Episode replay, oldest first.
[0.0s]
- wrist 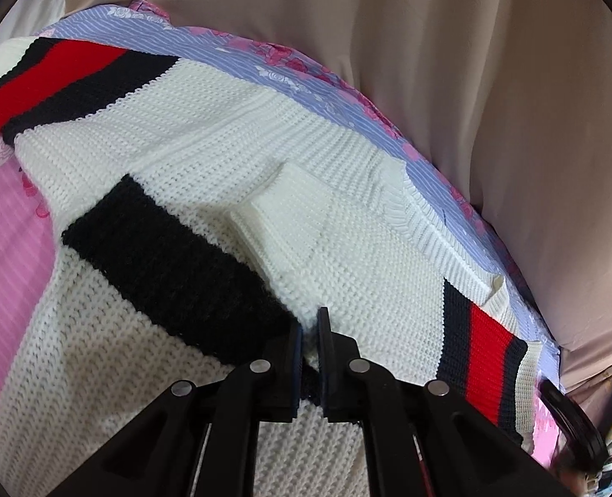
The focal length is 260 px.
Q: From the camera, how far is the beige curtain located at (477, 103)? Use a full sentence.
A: The distance between the lens and the beige curtain located at (477, 103) is 237mm.
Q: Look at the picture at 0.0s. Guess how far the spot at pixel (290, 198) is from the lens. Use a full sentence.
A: The distance between the lens and the spot at pixel (290, 198) is 145mm.
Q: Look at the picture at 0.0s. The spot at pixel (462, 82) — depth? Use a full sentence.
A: The spot at pixel (462, 82) sits 224mm from the camera.
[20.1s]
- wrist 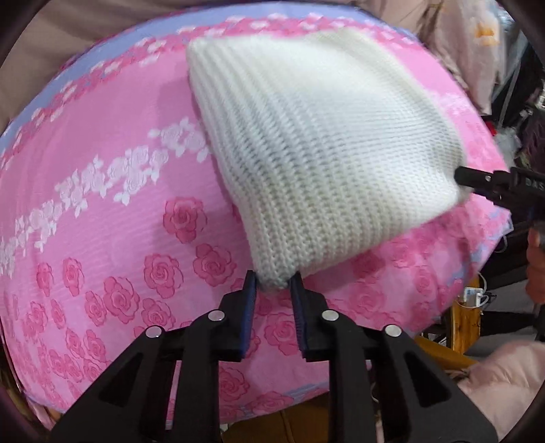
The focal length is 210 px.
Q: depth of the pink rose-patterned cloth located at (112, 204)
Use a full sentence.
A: The pink rose-patterned cloth located at (112, 204) lies at roughly 149mm from the camera.
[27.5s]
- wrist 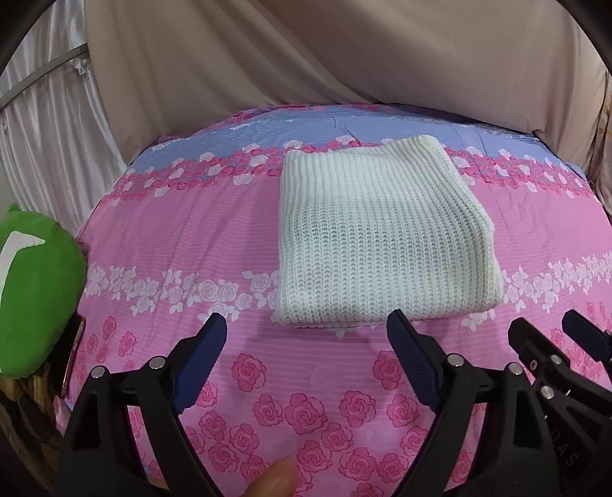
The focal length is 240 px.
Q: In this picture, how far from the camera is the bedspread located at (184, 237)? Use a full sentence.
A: The range from the camera to the bedspread located at (184, 237) is 323mm.
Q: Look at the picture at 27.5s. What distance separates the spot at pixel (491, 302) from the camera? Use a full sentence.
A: The camera sees the spot at pixel (491, 302) at a depth of 154mm.
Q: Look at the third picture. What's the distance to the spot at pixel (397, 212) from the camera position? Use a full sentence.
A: The camera's distance to the spot at pixel (397, 212) comes out to 218mm.
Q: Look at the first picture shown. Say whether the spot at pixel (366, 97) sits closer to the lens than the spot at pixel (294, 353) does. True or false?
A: False.
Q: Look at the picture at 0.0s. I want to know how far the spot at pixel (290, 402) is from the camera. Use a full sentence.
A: Relative to the camera, the spot at pixel (290, 402) sits at a depth of 65mm.
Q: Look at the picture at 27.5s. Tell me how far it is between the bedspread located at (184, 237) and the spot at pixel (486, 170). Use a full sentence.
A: The estimated distance from the spot at pixel (486, 170) to the bedspread located at (184, 237) is 562mm.
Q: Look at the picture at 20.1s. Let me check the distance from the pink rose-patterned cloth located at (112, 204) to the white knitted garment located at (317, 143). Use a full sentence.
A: The pink rose-patterned cloth located at (112, 204) and the white knitted garment located at (317, 143) sit about 175mm from each other.
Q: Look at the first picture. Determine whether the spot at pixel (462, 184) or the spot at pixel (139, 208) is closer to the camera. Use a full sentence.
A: In the comparison between the spot at pixel (462, 184) and the spot at pixel (139, 208), the closer to the camera is the spot at pixel (139, 208).
